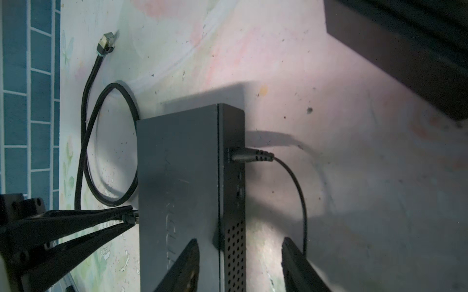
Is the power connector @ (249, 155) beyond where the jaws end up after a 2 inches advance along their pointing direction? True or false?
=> false
